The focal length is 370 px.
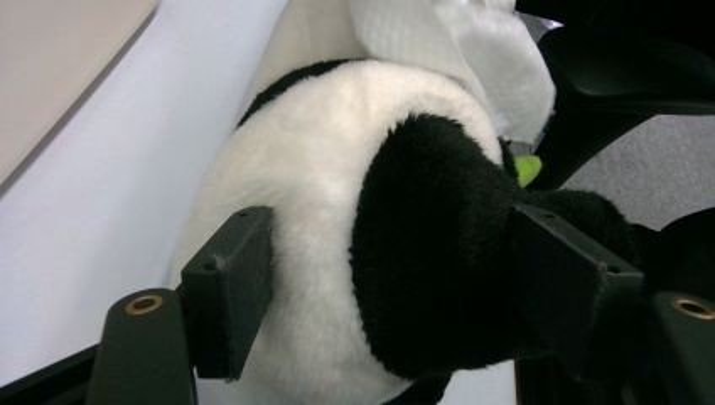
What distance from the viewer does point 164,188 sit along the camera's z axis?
0.22 meters

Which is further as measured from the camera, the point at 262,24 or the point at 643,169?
the point at 643,169

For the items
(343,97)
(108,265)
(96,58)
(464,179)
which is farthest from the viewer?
(96,58)

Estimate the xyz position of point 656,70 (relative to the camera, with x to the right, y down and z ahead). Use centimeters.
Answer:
(28.6, -12.7, 34.7)

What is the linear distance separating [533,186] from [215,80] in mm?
449

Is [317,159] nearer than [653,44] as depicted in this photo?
Yes

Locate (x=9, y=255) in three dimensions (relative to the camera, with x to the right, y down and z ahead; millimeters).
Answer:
(-175, 26, 183)

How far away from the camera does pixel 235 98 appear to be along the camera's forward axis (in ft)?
0.84

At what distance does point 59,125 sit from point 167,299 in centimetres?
22.0

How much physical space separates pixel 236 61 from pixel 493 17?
0.634 feet

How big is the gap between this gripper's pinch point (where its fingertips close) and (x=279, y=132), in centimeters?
4.7

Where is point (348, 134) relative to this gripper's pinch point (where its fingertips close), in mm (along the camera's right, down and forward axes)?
(-13, -31, 14)

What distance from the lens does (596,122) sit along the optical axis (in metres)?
0.40

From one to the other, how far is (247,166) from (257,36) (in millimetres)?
212

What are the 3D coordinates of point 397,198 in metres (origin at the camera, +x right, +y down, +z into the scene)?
(0.011, -0.001, 0.099)

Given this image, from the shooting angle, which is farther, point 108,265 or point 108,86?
point 108,86

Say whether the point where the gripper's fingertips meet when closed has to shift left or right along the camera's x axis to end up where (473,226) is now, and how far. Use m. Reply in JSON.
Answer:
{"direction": "right", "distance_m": 0.019}

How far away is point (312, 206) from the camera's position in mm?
99

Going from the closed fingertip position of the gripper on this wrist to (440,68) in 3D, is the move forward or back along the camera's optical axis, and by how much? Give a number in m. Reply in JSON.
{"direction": "forward", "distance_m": 0.029}

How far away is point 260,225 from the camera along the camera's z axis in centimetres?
9.0

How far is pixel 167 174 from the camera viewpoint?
8.72 inches

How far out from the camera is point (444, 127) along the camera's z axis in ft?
0.36

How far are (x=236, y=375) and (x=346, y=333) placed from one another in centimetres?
3.0

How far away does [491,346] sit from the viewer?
0.303 feet

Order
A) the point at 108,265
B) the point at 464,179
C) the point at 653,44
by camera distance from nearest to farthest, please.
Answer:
the point at 464,179 → the point at 108,265 → the point at 653,44

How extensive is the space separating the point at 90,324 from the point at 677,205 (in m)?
1.71

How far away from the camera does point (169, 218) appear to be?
210mm
